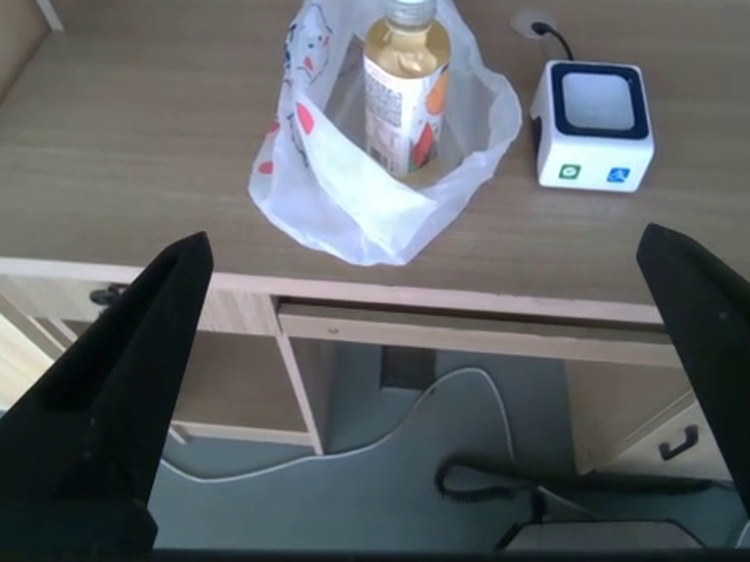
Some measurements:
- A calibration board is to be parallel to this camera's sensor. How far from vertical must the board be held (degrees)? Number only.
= 58
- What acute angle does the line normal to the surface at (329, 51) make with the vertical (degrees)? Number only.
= 80
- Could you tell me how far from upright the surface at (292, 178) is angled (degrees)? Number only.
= 71
